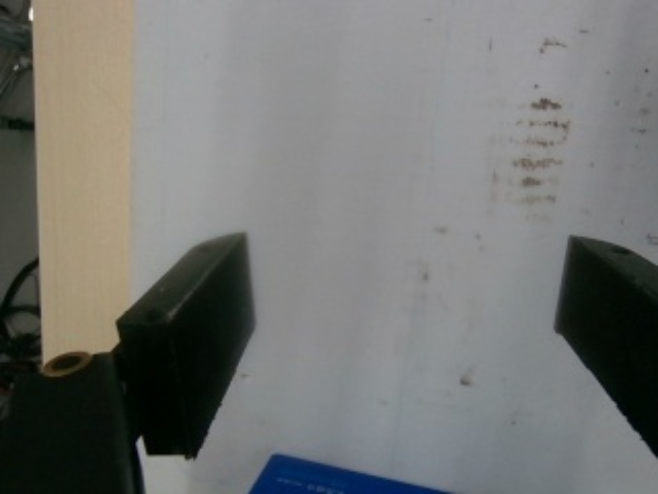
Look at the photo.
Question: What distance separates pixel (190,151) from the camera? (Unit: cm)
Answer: Depth: 30.8 centimeters.

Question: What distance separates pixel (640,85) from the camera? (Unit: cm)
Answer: Depth: 23.8 centimeters.

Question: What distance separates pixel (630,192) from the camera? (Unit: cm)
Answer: Depth: 24.9 centimeters.

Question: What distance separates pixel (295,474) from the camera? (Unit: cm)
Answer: Depth: 31.1 centimeters.

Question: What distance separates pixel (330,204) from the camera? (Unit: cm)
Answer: Depth: 29.1 centimeters.

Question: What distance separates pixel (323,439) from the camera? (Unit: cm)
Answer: Depth: 32.1 centimeters.

